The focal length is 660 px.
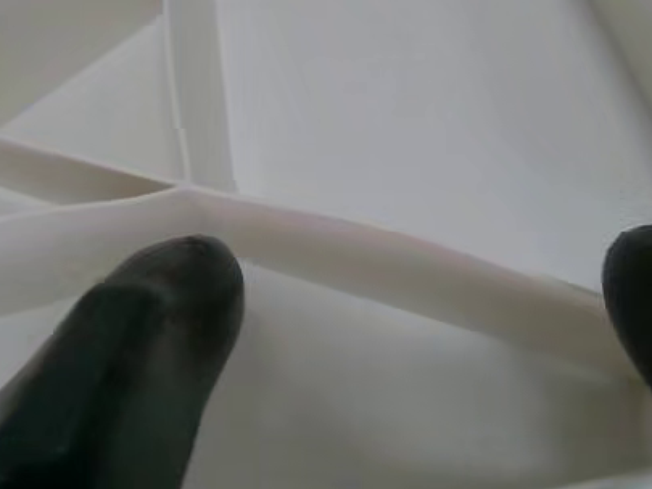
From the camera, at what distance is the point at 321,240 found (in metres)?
0.111

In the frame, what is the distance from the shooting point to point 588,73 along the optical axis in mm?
131

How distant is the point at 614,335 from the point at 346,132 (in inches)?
2.58

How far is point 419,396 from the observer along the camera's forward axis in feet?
0.359

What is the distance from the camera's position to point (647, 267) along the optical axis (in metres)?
0.086

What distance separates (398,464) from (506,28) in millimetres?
95

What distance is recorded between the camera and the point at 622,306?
93 millimetres

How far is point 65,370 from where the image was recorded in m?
0.065

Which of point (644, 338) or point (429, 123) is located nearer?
point (644, 338)

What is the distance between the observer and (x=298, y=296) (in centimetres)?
12.1

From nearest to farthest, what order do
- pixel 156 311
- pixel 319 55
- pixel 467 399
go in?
1. pixel 156 311
2. pixel 467 399
3. pixel 319 55

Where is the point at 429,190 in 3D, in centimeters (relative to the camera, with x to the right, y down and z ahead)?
(2.0, -1.0, 12.5)

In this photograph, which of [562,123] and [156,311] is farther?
[562,123]

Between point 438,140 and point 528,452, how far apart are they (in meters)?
0.061

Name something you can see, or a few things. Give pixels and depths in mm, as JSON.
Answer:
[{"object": "stiffening rib", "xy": [380, 262], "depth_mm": 111}]

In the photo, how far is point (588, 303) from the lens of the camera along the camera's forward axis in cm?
9.9

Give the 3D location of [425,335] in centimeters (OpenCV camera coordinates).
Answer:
(1.7, 1.6, 11.4)

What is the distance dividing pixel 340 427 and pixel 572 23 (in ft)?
0.322
